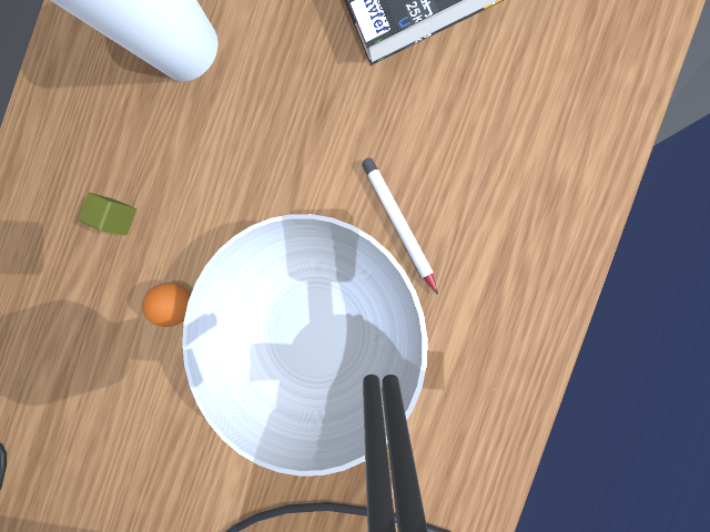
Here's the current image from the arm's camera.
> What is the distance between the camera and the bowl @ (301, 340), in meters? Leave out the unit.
0.236
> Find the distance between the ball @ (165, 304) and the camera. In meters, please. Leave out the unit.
0.229
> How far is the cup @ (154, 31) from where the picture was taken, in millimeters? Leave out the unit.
218
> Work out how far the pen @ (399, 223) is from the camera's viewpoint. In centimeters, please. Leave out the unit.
22.2
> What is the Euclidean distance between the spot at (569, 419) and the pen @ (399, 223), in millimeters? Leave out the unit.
826
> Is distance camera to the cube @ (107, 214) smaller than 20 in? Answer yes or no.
Yes
